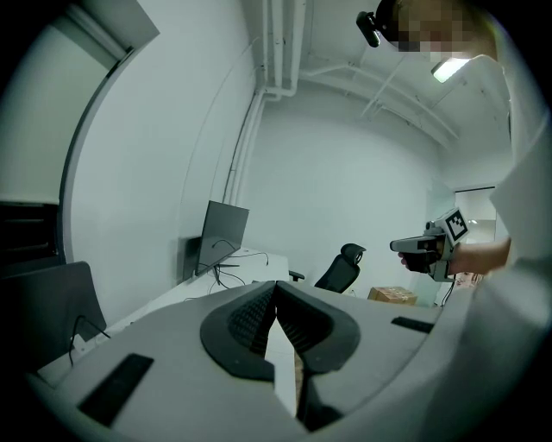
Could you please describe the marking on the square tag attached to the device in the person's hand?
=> It has a black-and-white, blocky square pattern, like a fiducial marker.
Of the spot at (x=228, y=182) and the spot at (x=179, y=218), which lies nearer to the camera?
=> The spot at (x=179, y=218) is nearer.
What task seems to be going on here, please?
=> Apparently operating or testing hand-held grippers.
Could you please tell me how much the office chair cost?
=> Sorry, the photo can't show that.
